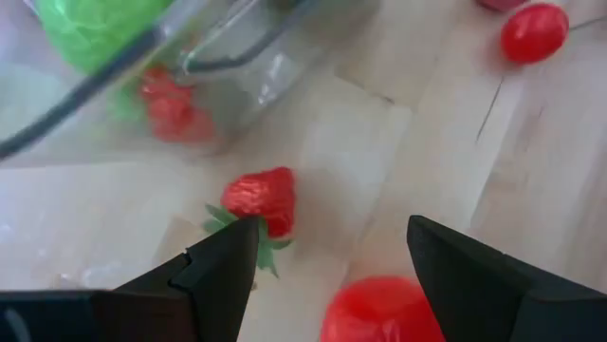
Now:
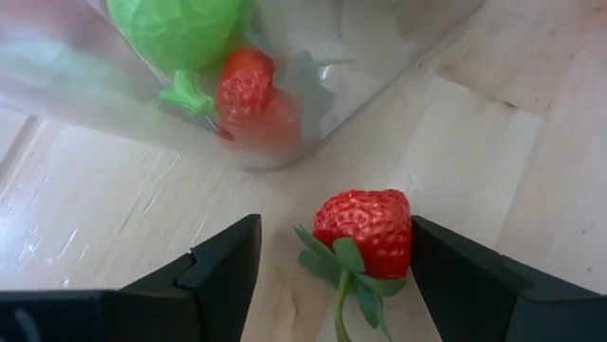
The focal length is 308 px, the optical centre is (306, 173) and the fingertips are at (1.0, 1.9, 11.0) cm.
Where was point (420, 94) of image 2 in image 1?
[322, 92]
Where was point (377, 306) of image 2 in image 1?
[267, 255]
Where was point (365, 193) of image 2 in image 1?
[254, 175]
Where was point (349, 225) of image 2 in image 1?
[238, 202]
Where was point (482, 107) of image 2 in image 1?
[367, 101]
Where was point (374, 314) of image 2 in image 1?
[263, 261]
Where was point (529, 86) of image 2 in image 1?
[404, 83]
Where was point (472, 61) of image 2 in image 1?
[364, 64]
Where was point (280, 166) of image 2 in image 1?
[211, 154]
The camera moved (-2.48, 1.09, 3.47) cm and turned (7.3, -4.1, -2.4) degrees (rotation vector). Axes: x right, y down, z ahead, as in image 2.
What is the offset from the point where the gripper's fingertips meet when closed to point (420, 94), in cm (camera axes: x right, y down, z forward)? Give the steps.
Match in image 1: (322, 92)
Lens distortion: small
With the camera's turn undone = (322, 92) rotated by (-7.3, 4.1, 2.4) degrees = (346, 134)
Shift in x = 346 - 420 = -74 px
Pixels from centre = 346 - 306 = 40 px
Depth = (focal length * move right - pixels from centre * move ahead) / shift = (308 * (-2.48) - 40 * 3.47) / (-74) = (-763.84 - 138.8) / (-74) = -902.64 / (-74) = 12.2 cm
Right of the camera = (x - centre x) * depth / focal length = (420 - 306) * 12.2 / 308 = 4.5 cm
Down from the camera = (y - centre y) * depth / focal length = (94 - 173) * 12.2 / 308 = -3.1 cm
Offset = (right, down, depth) - fingertips = (4.5, -3.1, 12.2) - (1.0, 1.9, 11.0) = (3.5, -5.0, 1.2) cm
Would the fingertips close on that exact spot? no
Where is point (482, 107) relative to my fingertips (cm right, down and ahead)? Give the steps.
Match in image 1: (367, 101)
Lens distortion: small
With the camera's turn undone = (367, 101) rotated by (-7.3, 4.1, 2.4) degrees = (391, 144)
Shift in x = 391 - 482 = -91 px
Pixels from centre = 391 - 306 = 85 px
Depth = (focal length * move right - pixels from centre * move ahead) / shift = (308 * (-2.48) - 85 * 3.47) / (-91) = (-763.84 - 294.95) / (-91) = -1058.79 / (-91) = 11.6 cm
Right of the camera = (x - centre x) * depth / focal length = (482 - 306) * 11.6 / 308 = 6.6 cm
Down from the camera = (y - centre y) * depth / focal length = (107 - 173) * 11.6 / 308 = -2.5 cm
Offset = (right, down, depth) - fingertips = (6.6, -2.5, 11.6) - (1.0, 1.9, 11.0) = (5.6, -4.4, 0.6) cm
Would the fingertips close on that exact spot? no
